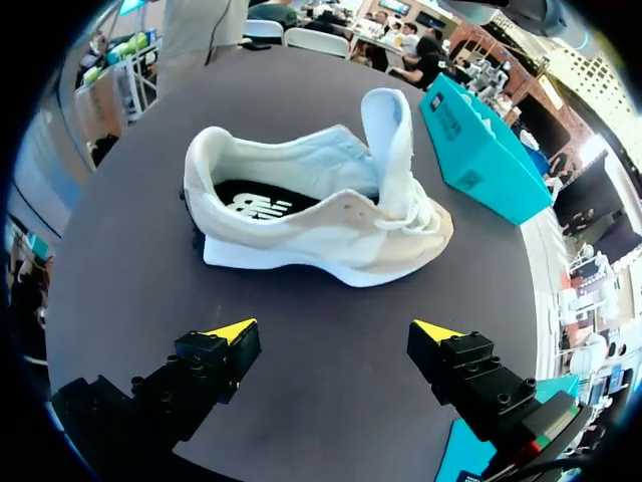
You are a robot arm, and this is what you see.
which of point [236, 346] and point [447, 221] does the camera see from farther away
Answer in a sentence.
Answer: Between point [447, 221] and point [236, 346], the one that lies farther from the camera is point [447, 221].
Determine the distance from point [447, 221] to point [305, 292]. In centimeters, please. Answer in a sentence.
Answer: Measured in 3D, the distance from point [447, 221] to point [305, 292] is 17.8 cm.
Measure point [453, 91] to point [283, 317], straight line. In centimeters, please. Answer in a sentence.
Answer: In the real scene, point [453, 91] and point [283, 317] are separated by 55.8 cm, point to point.
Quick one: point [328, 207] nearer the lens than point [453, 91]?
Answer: yes
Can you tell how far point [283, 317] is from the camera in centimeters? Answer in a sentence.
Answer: The range from the camera to point [283, 317] is 19.0 cm.
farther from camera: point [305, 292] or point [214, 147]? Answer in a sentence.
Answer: Of the pair point [305, 292] and point [214, 147], the one farther out is point [305, 292].
